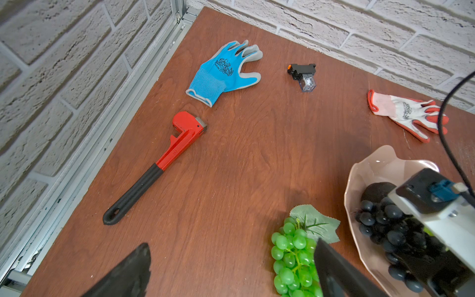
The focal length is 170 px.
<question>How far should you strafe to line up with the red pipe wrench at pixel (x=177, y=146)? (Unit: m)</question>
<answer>left 0.106m</answer>
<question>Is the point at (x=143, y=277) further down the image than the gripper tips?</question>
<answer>yes</answer>
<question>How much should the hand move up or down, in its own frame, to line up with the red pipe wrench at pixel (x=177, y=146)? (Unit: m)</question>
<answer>down 0.043m</answer>
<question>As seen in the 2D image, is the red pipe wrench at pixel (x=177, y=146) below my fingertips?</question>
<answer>no</answer>
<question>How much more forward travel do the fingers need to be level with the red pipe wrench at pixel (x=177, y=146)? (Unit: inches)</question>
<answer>8.6in</answer>
